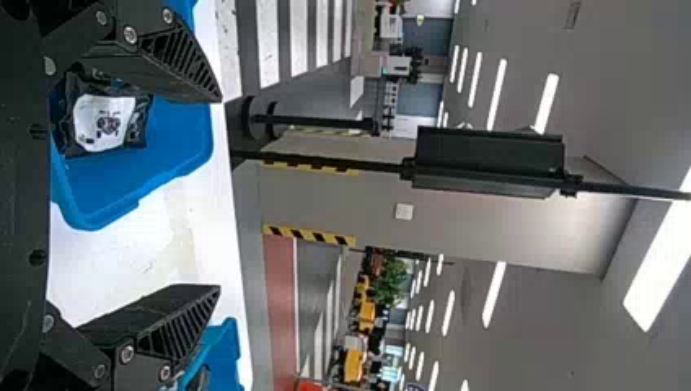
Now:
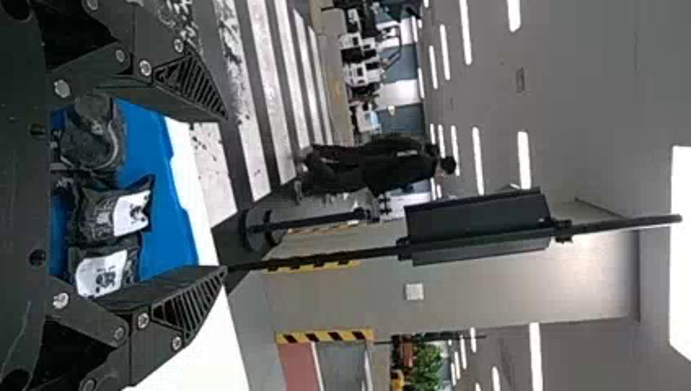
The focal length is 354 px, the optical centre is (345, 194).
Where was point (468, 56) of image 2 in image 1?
out of view
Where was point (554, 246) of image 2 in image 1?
[555, 198]
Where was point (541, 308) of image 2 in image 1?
[519, 251]
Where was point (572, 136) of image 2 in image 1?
[607, 89]
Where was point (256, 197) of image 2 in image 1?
[263, 85]
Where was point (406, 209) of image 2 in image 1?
[420, 129]
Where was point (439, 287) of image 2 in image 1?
[429, 212]
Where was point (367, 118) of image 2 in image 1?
[392, 23]
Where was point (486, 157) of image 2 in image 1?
[506, 93]
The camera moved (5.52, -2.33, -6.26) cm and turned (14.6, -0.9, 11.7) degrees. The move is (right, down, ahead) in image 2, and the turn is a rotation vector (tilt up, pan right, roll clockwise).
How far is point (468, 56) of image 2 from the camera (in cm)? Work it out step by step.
Match in image 1: out of view, so can't triangulate
Depth ≈ 650.3 cm
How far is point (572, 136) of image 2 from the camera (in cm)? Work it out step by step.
Match in image 1: (607, 89)
Lens distortion: small
With the camera's turn undone = (607, 89) rotated by (-14.6, 0.9, -11.7) degrees = (583, 133)
Shift in x = 583 - 572 = 11 px
Pixels from centre = 583 - 345 = 238 px
Depth = (focal length × move right - pixels from centre × move ahead) / shift = (354 × 5.52 - 238 × (-6.26)) / 11 = (1954.08 - (-1489.88)) / 11 = 3443.96 / 11 = 313.1 cm
